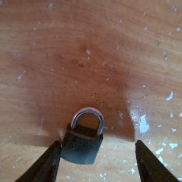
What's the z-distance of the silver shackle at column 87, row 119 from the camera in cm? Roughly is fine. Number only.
9
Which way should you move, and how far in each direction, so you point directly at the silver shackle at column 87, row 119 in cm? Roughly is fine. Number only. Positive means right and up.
[-1, 2]
